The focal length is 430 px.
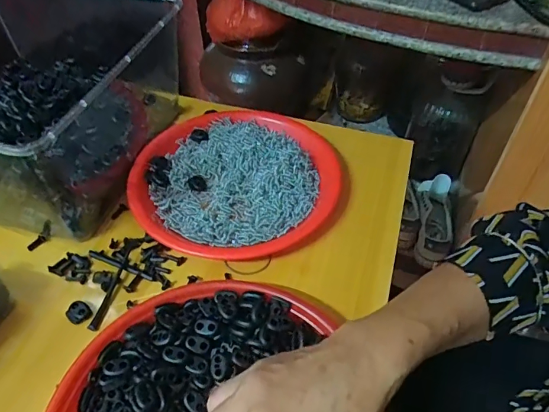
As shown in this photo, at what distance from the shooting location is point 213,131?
0.53m

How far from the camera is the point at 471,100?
38.96 inches

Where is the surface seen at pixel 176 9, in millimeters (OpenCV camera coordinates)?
(-113, -226, 492)

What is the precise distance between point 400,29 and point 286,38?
44.2 cm

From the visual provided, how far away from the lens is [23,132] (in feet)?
1.46

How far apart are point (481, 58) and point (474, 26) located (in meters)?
0.05

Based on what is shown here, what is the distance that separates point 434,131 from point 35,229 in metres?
0.95

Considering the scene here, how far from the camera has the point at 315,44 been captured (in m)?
1.07

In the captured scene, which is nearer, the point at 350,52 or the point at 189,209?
the point at 189,209

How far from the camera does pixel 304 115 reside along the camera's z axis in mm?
1258

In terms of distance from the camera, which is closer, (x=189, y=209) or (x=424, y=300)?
(x=424, y=300)

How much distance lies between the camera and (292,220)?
446 millimetres

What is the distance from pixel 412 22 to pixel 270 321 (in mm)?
519

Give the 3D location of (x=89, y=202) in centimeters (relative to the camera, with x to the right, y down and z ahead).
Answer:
(-18.9, -0.4, 43.5)

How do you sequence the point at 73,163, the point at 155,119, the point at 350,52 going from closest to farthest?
the point at 73,163 < the point at 155,119 < the point at 350,52

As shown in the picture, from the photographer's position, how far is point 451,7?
0.64 meters

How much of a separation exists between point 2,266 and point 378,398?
0.38 m

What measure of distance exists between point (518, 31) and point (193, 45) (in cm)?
83.2

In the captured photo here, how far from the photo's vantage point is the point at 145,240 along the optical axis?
0.44 metres

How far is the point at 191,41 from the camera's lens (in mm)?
1180

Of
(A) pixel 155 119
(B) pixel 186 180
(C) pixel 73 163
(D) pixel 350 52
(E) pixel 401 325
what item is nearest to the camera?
(E) pixel 401 325

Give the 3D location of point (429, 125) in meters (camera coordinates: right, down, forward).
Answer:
(0.395, -0.204, 1.088)
